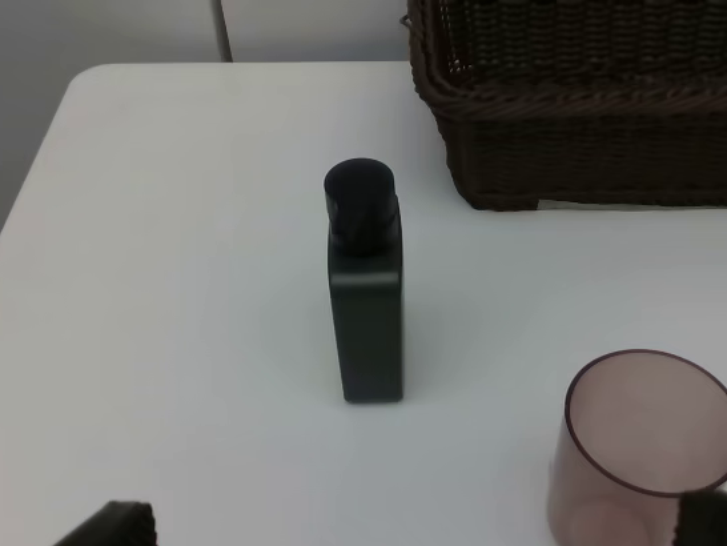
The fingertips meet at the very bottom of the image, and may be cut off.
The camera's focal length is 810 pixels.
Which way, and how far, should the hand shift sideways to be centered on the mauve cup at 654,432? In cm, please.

11.1 cm to the right

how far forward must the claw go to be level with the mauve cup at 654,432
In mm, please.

202 mm

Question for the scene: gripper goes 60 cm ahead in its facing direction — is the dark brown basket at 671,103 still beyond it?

no

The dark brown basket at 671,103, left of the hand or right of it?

right

